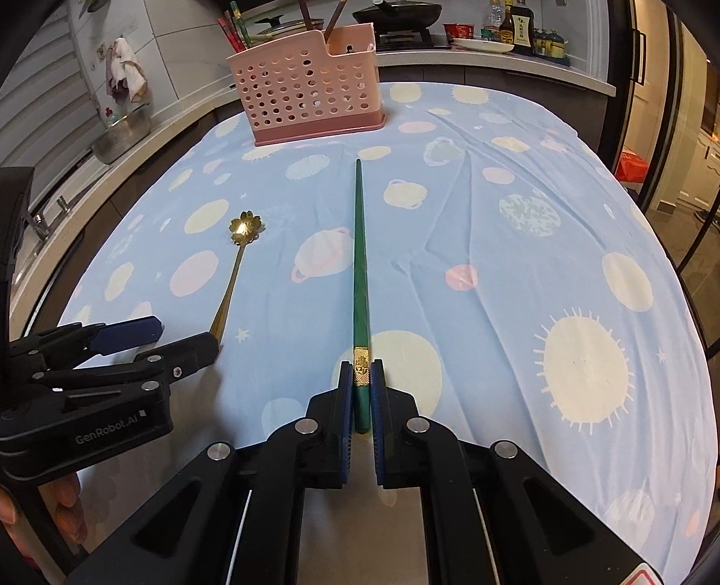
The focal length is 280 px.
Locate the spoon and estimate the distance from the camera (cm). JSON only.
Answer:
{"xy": [233, 276], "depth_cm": 18.8}

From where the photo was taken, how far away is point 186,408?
0.426 feet

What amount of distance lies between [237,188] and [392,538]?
1.041 feet

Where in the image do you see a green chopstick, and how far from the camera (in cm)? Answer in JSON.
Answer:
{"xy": [359, 258], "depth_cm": 17.3}

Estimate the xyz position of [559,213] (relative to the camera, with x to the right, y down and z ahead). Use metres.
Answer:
(0.157, -0.063, 0.177)

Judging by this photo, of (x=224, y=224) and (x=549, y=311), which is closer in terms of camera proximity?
(x=549, y=311)

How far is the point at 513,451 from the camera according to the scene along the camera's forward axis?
61mm

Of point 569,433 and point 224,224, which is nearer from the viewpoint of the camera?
point 569,433

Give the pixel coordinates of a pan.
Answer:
[397,12]

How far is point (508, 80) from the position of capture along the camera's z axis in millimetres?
563

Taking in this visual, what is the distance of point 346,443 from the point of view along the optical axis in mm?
74

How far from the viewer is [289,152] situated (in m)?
0.301

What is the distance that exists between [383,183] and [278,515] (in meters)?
0.232

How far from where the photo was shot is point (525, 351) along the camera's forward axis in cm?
12.2

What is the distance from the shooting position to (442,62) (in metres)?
0.564

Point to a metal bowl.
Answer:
(121,134)

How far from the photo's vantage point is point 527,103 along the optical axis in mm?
348

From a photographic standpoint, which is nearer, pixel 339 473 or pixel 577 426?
pixel 339 473

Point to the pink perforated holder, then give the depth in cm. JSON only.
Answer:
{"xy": [310, 97], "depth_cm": 28.5}

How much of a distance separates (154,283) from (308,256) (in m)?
0.149

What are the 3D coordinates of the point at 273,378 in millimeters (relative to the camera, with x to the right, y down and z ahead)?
(-44, 44, 136)

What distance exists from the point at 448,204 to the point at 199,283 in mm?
195
